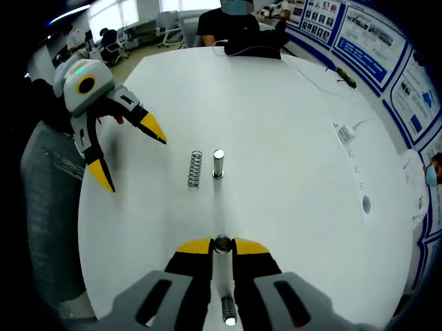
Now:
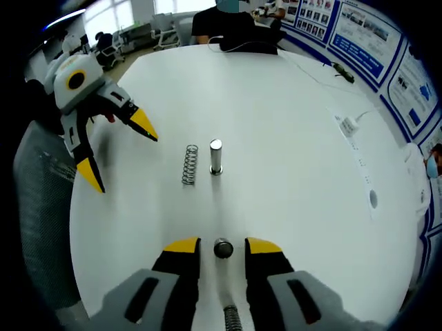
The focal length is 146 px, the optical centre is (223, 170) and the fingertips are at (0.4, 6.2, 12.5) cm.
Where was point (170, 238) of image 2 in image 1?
[178, 239]
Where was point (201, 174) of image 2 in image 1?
[204, 177]
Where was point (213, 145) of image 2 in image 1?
[216, 155]
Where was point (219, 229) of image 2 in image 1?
[221, 230]
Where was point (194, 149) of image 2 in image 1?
[198, 155]
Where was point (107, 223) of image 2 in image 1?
[116, 222]
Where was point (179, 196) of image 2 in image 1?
[184, 197]
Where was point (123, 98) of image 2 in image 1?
[132, 101]
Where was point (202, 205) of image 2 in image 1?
[205, 207]
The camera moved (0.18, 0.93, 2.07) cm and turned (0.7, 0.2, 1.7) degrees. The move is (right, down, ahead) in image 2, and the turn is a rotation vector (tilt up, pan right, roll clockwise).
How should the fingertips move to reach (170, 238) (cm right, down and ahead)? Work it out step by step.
Same point in image 1: (178, 239)
Lens distortion: too large to triangulate
Depth ≈ 14.8 cm
Right of the camera ≈ -6.1 cm
Down from the camera ≈ 8.0 cm
Offset = (right, down, depth) - fingertips = (-6.1, 8.0, 14.8) - (0.4, 6.2, 12.5) = (-6.5, 1.8, 2.3) cm
Between the fingers? no
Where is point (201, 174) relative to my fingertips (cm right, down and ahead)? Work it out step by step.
Same point in image 1: (204, 177)
Lens distortion: small
With the camera's turn undone = (204, 177) rotated by (-0.7, -0.2, -1.7) degrees = (204, 179)
Parallax in y = 179 - 174 = 5 px, too small to triangulate
Depth ≈ 18.5 cm
Right of the camera = (x - centre x) * depth / focal length = (201 - 223) * 18.5 / 146 = -2.8 cm
Down from the camera = (y - centre y) * depth / focal length = (174 - 170) * 18.5 / 146 = 0.5 cm
Offset = (right, down, depth) - fingertips = (-2.8, 0.5, 18.5) - (0.4, 6.2, 12.5) = (-3.2, -5.7, 6.0) cm
Between the fingers? no
